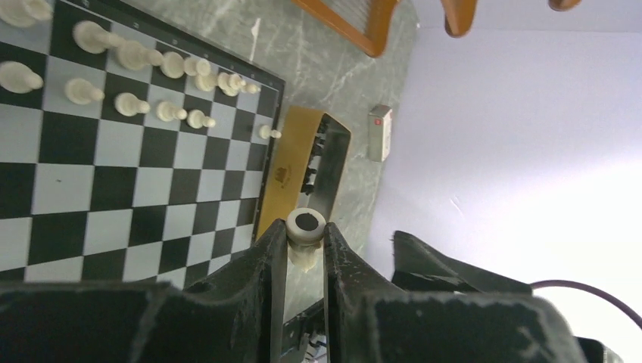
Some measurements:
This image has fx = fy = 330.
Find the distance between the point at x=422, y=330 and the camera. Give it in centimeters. 3.2
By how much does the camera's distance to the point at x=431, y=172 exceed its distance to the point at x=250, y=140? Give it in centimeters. 53.1
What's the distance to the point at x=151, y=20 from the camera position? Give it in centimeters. 23.1
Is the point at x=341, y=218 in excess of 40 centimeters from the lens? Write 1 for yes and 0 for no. 1
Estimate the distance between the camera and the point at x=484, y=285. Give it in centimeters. 23.5
